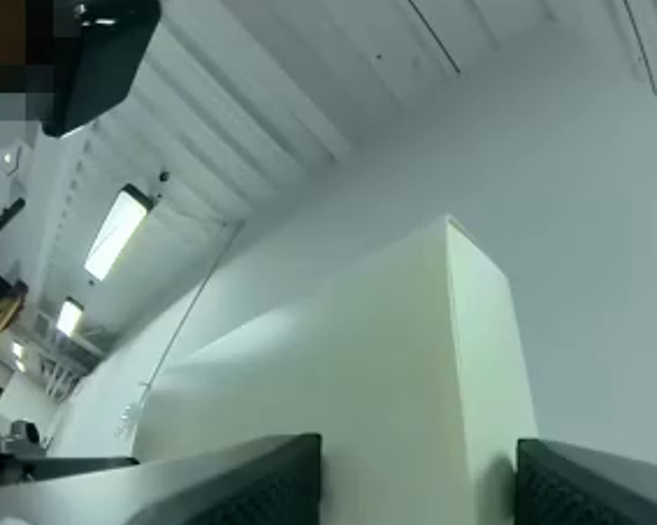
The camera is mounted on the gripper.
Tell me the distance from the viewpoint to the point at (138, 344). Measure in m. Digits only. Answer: 2.46
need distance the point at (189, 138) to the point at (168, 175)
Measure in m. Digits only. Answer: 0.35
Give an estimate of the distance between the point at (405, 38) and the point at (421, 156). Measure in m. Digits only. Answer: 0.67
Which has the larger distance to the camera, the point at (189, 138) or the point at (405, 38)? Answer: point at (189, 138)
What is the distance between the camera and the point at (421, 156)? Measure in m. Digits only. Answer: 0.95
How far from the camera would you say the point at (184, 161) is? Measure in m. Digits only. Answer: 2.04
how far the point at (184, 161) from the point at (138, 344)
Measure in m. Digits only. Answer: 1.35
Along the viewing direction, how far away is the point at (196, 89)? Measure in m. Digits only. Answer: 1.70
